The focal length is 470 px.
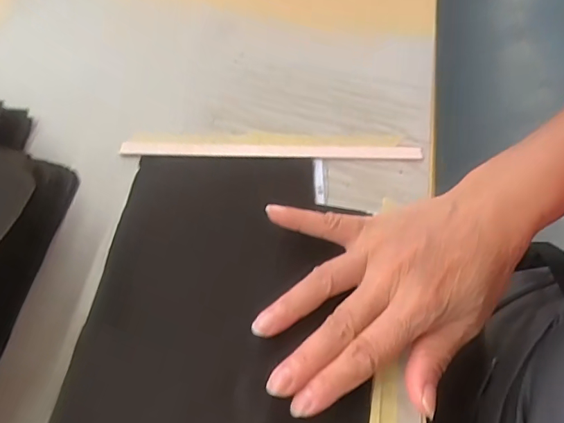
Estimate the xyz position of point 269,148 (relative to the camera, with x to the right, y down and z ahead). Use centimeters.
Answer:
(-0.9, -4.6, 34.3)

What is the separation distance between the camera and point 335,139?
1.155 ft

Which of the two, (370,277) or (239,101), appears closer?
(370,277)

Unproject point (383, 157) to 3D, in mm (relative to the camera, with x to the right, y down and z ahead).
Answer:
(75, -40, 345)

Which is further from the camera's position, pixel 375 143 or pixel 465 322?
pixel 375 143

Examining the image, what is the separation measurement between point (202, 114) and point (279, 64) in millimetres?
76

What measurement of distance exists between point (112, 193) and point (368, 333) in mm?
193

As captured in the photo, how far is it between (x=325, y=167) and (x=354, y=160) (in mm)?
22

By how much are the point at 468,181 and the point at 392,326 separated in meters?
0.107

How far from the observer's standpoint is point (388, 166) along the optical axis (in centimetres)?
34.3

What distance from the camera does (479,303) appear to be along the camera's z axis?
0.261m

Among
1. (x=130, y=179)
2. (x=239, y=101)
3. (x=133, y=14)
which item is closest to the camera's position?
(x=130, y=179)

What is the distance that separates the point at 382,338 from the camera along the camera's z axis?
255mm

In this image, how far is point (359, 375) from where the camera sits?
0.255 metres

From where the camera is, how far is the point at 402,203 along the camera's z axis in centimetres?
32.7

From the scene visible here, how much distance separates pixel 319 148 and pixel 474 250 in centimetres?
13.5

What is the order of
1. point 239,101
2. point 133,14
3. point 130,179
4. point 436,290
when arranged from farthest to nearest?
point 133,14, point 239,101, point 130,179, point 436,290

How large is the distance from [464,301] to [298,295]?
3.66 inches

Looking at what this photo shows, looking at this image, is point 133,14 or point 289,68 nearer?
point 289,68

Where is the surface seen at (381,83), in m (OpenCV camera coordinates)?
(0.079, -0.101, 0.371)

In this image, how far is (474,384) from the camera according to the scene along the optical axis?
1.185 ft

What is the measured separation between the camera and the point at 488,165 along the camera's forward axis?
0.303 m

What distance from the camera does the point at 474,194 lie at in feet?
0.934
